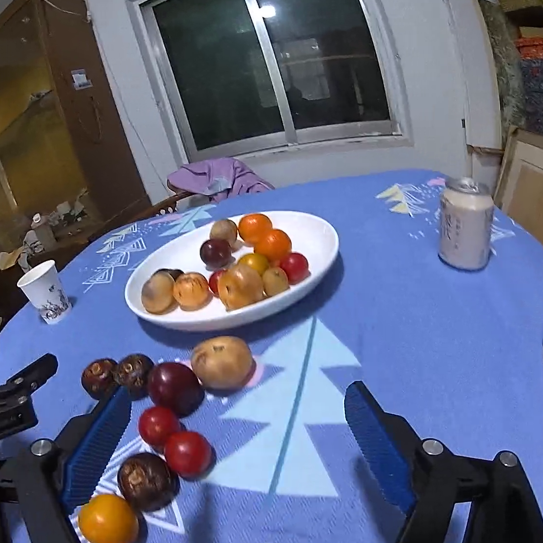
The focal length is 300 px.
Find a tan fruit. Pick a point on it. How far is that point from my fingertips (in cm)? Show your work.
Where the fingertips would meet: pixel (241, 387), depth ≈ 12.9 cm
Tan fruit: pixel (223, 362), depth ≈ 21.6 cm
Forward = object depth - fingertip depth = 21.6 - 12.9 = 8.7 cm
Right of the fingertips ≈ -1.3 cm
Down from the fingertips ≈ 0.6 cm
Straight-line distance = √(forward² + right² + down²) = √(8.7² + (-1.3)² + 0.6²) = 8.8 cm
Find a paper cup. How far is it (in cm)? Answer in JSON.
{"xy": [45, 291], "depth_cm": 38.5}
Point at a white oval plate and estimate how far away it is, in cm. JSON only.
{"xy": [315, 235], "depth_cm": 35.8}
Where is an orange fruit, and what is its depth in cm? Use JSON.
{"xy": [108, 522], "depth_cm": 12.6}
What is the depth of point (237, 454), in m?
0.182
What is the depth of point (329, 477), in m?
0.152
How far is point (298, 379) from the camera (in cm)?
22.1
